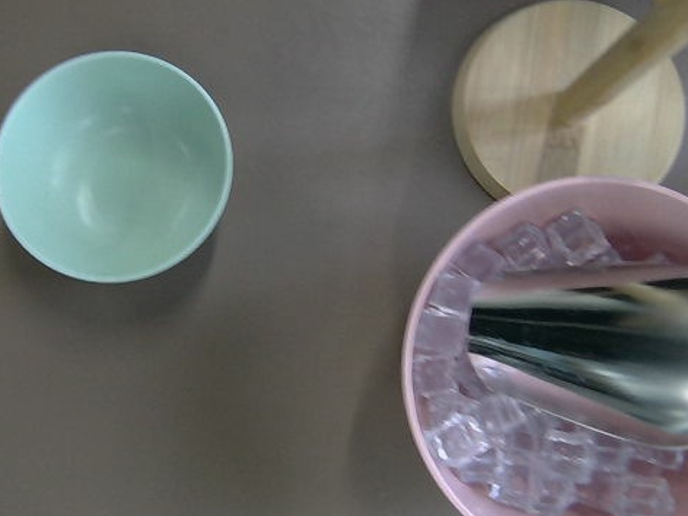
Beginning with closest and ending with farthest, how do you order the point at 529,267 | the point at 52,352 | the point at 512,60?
the point at 529,267 → the point at 52,352 → the point at 512,60

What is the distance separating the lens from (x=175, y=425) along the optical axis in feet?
1.337

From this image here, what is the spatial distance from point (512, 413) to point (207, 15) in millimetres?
317

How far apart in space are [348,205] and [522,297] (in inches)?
5.24

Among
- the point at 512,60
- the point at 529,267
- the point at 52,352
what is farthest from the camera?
the point at 512,60

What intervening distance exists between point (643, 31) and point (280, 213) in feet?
0.732

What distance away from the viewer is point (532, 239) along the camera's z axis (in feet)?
1.258

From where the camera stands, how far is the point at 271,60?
0.449 metres

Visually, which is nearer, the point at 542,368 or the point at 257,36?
the point at 542,368

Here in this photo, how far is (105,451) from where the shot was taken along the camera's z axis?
40.2 centimetres

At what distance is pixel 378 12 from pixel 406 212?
0.450 feet

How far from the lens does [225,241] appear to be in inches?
16.84

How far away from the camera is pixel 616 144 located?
0.450 metres

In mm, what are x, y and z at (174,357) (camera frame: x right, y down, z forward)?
(-107, 63, 414)

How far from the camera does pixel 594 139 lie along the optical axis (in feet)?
1.471

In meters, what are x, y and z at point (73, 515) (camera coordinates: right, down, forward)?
(-0.166, 0.158, 0.395)

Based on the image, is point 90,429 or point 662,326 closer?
point 662,326

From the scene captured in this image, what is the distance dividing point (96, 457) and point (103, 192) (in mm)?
166

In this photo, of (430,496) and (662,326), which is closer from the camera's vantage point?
(662,326)

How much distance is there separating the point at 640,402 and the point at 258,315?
0.722ft

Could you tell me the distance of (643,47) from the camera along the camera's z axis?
0.340 meters

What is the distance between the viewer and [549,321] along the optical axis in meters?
0.346

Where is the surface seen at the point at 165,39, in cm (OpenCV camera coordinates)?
(-11.8, -14.5, 44.6)
